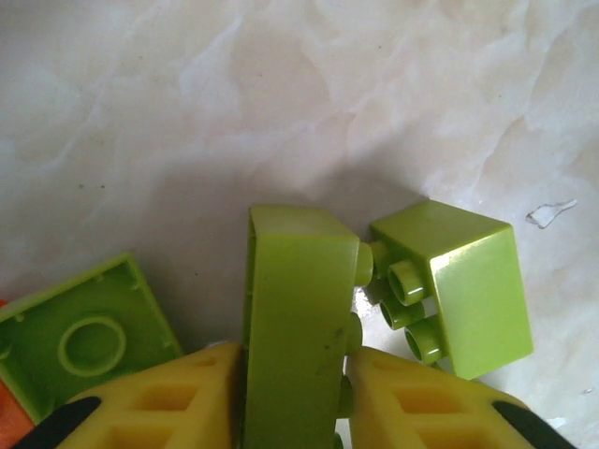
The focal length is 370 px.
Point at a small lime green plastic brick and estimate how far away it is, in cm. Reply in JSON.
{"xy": [452, 254], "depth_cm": 7.1}
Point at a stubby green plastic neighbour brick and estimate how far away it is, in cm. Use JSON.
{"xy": [92, 329], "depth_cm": 8.5}
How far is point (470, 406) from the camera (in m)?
0.06
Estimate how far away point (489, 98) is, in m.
0.10
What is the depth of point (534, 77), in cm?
9.9
